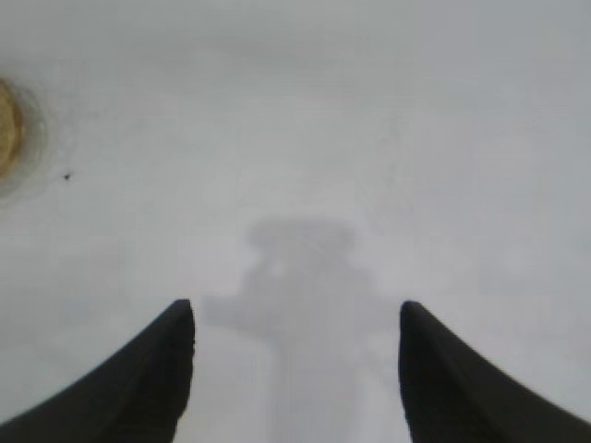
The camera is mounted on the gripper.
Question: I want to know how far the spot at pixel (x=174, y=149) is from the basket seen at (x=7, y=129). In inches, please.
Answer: 5

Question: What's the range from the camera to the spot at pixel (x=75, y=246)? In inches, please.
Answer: 16

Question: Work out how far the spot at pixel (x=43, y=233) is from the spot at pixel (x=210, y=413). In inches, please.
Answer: 8

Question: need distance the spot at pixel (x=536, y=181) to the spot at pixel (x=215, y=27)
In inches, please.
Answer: 12

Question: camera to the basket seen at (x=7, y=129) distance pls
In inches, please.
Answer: 15

